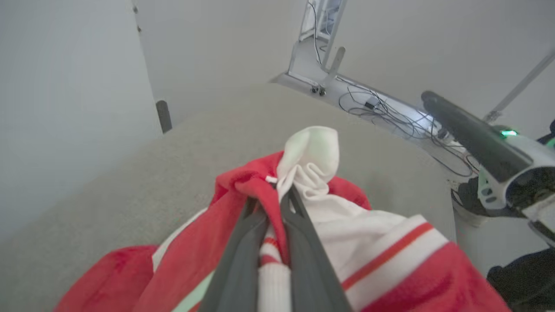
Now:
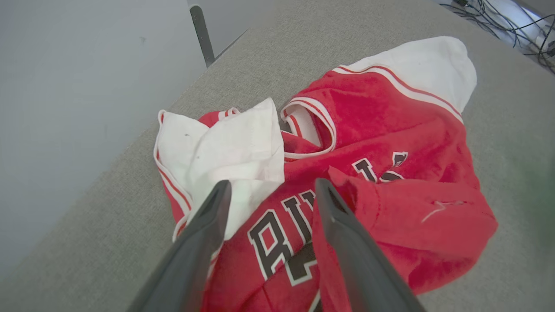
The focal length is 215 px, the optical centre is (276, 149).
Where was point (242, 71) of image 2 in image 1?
[185, 139]
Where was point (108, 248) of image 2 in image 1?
[55, 257]
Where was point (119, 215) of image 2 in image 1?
[70, 234]
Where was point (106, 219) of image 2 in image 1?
[58, 237]
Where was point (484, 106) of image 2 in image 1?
[357, 157]
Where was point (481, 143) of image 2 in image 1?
[353, 179]
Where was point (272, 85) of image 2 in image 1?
[205, 147]
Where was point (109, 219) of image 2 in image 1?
[61, 237]
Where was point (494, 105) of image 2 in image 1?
[365, 157]
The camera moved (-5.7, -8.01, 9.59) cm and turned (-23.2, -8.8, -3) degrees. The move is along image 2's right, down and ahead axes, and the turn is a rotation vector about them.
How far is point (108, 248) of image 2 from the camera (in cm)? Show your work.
Same point in image 1: (55, 257)
Lens distortion: too large to triangulate
Estimated depth ≈ 17.7 cm
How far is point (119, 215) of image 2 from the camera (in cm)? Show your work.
Same point in image 1: (70, 234)
Lens distortion: too large to triangulate
Estimated depth ≈ 18.9 cm
